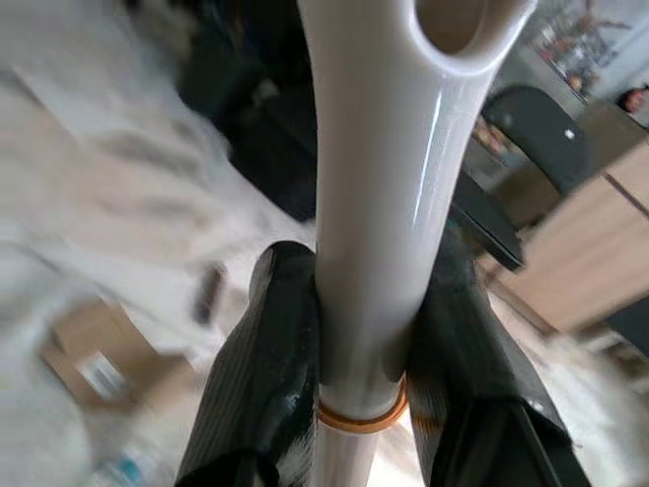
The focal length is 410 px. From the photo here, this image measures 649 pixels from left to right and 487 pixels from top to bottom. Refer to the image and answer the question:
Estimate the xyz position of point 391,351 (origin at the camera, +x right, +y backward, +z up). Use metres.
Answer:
(0.012, -0.079, -0.020)

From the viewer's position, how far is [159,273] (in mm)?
889

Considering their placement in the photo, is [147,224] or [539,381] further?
[147,224]

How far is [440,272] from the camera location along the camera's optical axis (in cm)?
8.1

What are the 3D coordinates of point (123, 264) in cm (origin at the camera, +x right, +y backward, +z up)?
(-43.3, -85.6, -3.9)

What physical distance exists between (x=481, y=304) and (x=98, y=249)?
92.1 cm

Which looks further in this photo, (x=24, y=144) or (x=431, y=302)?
(x=24, y=144)

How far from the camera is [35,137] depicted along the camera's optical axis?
2.924ft

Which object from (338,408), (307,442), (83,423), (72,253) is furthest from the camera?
(72,253)

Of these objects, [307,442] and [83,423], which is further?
[83,423]

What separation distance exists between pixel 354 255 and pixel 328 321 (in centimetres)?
1.6

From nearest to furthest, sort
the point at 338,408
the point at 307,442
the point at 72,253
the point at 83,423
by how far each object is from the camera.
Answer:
1. the point at 307,442
2. the point at 338,408
3. the point at 83,423
4. the point at 72,253

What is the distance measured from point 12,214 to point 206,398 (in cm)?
95.0

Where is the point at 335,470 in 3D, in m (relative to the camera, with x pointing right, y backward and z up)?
(0.001, -0.109, -0.060)

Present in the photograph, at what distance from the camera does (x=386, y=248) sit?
0.208ft

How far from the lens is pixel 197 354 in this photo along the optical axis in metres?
0.842

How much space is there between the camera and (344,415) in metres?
0.090

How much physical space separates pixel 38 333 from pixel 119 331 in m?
0.126

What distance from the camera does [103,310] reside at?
763 mm

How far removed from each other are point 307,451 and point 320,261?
3.0 centimetres

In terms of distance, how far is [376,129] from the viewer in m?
0.058

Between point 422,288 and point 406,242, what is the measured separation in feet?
0.043

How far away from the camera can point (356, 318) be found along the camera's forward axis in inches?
2.84
